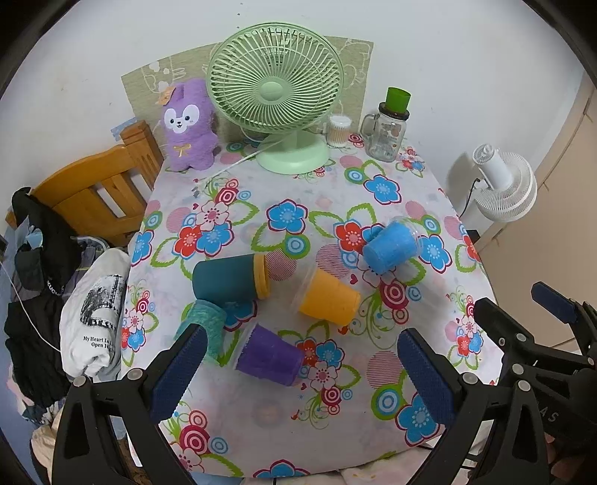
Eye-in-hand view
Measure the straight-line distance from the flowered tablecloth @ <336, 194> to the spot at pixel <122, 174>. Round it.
approx. 61cm

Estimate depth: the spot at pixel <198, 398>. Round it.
approx. 27cm

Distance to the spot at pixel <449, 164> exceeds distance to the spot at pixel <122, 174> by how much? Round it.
approx. 21cm

